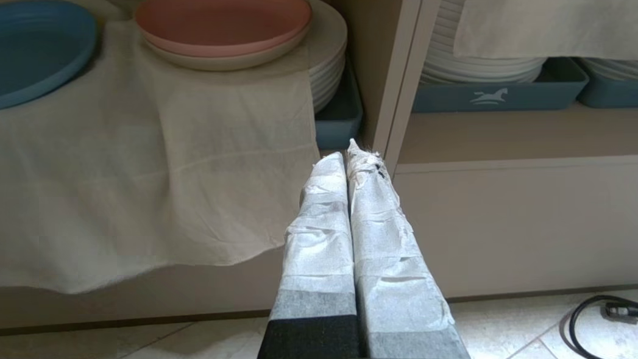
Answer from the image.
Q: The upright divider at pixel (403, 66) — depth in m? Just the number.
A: 0.320
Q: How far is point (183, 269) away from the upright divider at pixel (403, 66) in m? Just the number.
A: 0.415
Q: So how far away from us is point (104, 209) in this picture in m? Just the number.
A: 0.406
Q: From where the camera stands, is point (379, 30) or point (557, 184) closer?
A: point (379, 30)
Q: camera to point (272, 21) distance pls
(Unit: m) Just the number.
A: 0.451
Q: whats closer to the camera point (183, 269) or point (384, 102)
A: point (384, 102)
